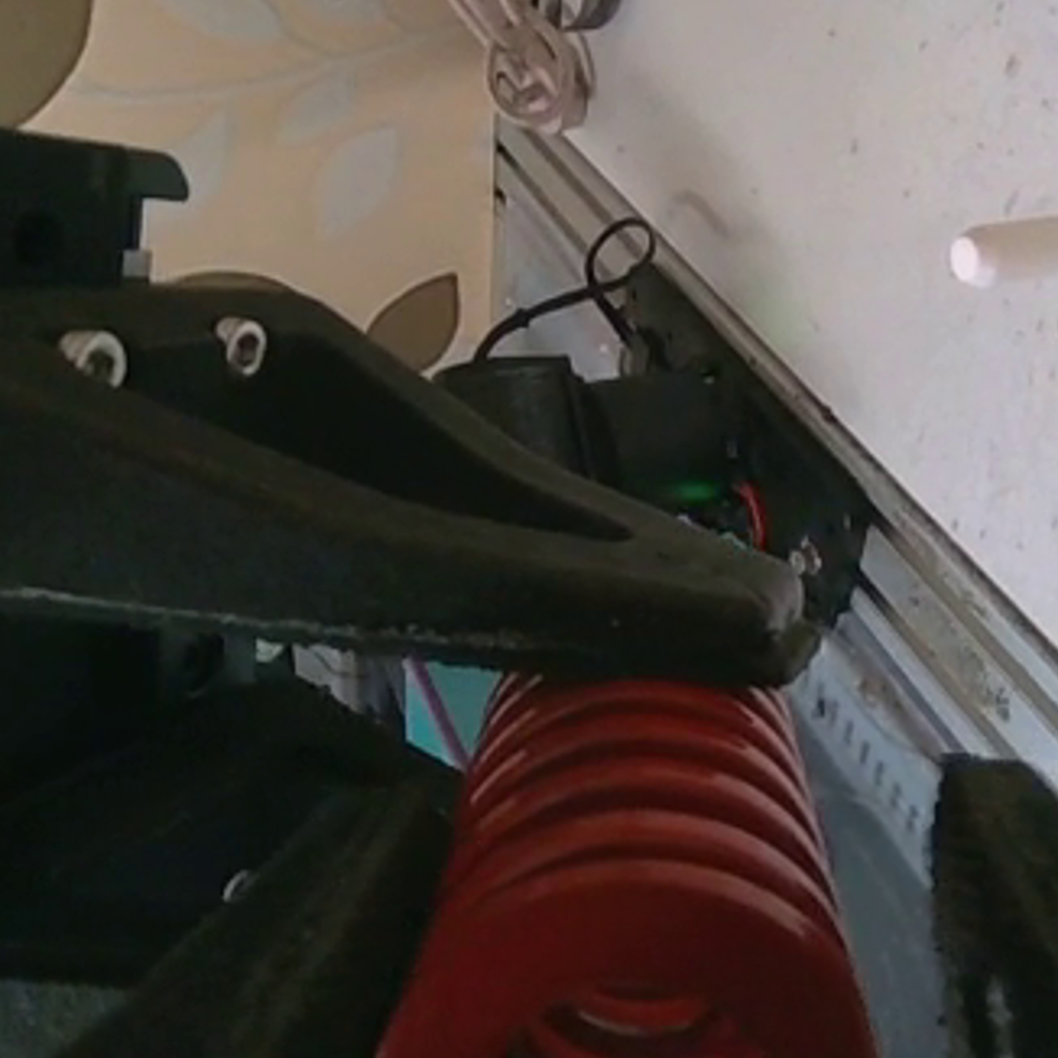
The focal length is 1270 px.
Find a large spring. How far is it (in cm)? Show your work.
Location: (631, 1004)
Opposite edges: (433, 929), (838, 929)
Apparent span = 838 - 433 = 405 px
True span ≈ 2.7 cm
Depth = focal length · true span / apparent span = 1270 · 2.7 / 405 = 8.5 cm
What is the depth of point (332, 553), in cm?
10.5
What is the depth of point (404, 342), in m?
0.834
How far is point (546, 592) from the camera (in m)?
0.107
